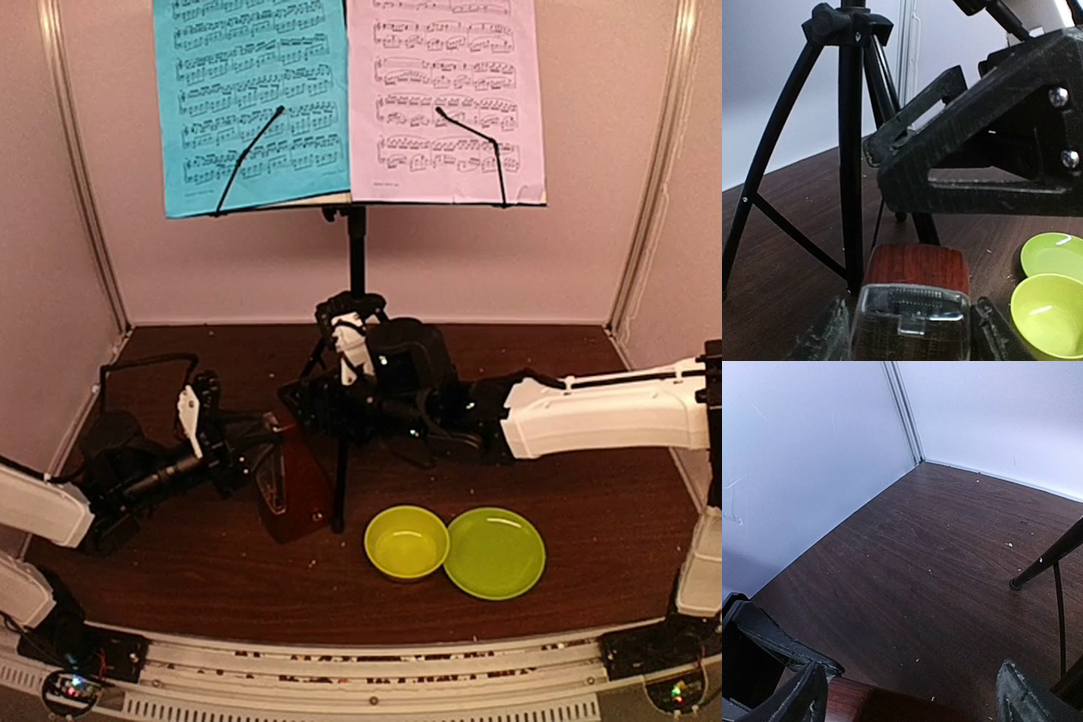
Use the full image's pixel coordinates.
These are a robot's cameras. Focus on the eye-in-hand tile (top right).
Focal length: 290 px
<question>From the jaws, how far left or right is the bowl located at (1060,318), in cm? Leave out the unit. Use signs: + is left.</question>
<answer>-17.2</answer>
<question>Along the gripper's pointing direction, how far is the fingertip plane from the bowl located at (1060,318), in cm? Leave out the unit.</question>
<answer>11.0</answer>
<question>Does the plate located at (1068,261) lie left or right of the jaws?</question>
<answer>right</answer>
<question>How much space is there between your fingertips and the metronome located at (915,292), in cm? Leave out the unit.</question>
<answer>1.9</answer>
